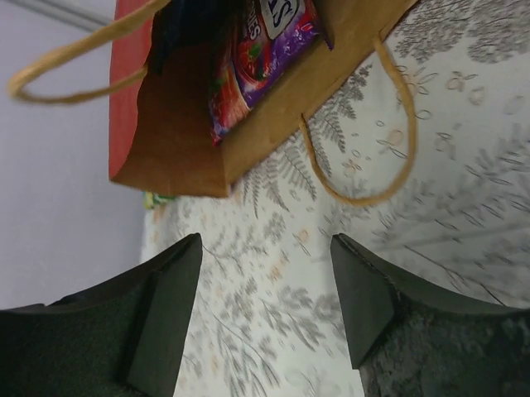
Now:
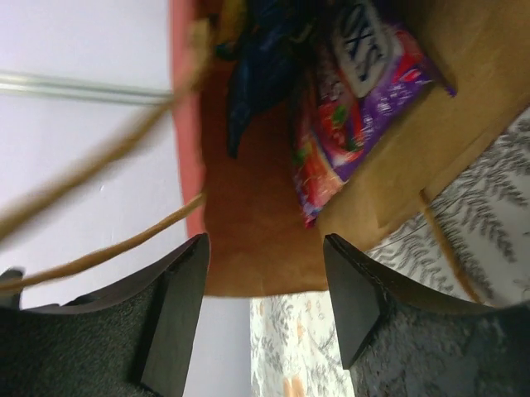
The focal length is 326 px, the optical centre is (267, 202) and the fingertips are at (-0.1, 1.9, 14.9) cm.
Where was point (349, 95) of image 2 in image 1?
[264, 36]
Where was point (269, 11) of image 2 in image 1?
out of view
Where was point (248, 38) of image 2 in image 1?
out of view
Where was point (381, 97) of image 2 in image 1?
[285, 41]
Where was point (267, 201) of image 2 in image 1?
[182, 120]
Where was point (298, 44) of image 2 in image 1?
out of view
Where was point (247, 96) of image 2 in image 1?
[179, 21]
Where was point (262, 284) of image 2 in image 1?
[169, 185]
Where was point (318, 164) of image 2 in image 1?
[232, 89]
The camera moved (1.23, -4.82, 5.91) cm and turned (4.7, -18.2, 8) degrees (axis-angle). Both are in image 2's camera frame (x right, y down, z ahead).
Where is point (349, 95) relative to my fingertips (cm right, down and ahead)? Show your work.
Same point in image 1: (264, 36)
Lens distortion: small
Corrected for the turn = (264, 36) rotated by (-4.7, 18.2, -8) degrees = (347, 58)
Shift in y = 58 - 95 = -37 px
Pixels from centre = 58 - 202 = -144 px
Depth = (focal length × move down - pixels from centre × move ahead) / shift = (326 × (-4.82) - (-144) × 5.91) / (-37) = (-1571.32 - (-851.04)) / (-37) = -720.28 / (-37) = 19.5 cm
Right of the camera = (x - centre x) × depth / focal length = (349 - 267) × 19.5 / 326 = 4.9 cm
Down from the camera = (y - centre y) × depth / focal length = (95 - 202) × 19.5 / 326 = -6.4 cm
From the fingertips = (right, down, depth) - fingertips = (4.9, -6.4, 19.5) - (-0.1, 1.9, 14.9) = (5.0, -8.3, 4.6) cm
Between the fingers? no
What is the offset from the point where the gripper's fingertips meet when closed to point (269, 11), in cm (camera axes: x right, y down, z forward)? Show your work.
Same point in image 1: out of view, so can't triangulate
Depth by eye ≈ 21.5 cm
Right of the camera = (x - centre x) × depth / focal length = (269 - 267) × 21.5 / 326 = 0.1 cm
Down from the camera = (y - centre y) × depth / focal length = (11 - 202) × 21.5 / 326 = -12.6 cm
From the fingertips = (right, down, depth) - fingertips = (0.1, -12.6, 21.5) - (-0.1, 1.9, 14.9) = (0.2, -14.5, 6.6) cm
Between the fingers? no
